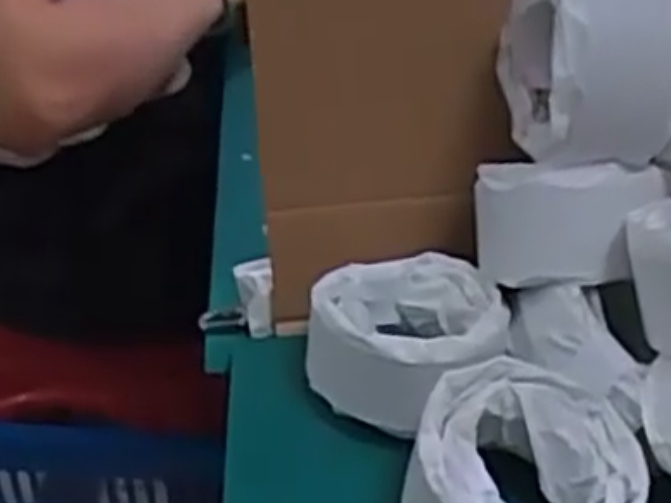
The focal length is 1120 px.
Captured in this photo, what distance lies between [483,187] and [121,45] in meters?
0.273

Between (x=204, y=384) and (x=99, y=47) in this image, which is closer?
(x=99, y=47)

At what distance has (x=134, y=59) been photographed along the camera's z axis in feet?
2.318

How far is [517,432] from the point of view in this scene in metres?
0.489

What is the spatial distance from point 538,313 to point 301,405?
0.419 feet

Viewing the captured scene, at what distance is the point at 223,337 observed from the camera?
0.609 meters

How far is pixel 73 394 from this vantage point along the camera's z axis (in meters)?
1.083

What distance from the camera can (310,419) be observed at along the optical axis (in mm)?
550

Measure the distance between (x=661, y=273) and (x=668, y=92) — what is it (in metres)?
0.077

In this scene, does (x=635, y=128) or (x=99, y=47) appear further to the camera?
(x=99, y=47)

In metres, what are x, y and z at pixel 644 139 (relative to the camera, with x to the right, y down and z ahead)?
(0.133, -0.048, 0.491)

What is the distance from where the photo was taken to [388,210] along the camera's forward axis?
581 millimetres

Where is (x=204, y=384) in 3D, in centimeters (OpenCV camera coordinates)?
(-12.5, 12.7, 105.7)

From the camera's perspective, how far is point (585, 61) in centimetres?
45.7

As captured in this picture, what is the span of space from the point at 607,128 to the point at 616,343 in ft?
0.303

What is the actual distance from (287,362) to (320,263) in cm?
5.5

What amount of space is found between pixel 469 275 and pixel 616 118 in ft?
0.358

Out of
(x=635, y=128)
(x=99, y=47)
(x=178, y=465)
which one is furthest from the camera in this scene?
(x=178, y=465)

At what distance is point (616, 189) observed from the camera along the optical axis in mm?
502

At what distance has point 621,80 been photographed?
46.4 cm

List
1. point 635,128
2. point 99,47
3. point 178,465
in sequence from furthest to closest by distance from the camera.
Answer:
point 178,465 > point 99,47 > point 635,128

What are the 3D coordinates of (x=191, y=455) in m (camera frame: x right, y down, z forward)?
(-0.128, 0.180, 0.977)

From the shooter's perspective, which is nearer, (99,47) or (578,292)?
(578,292)
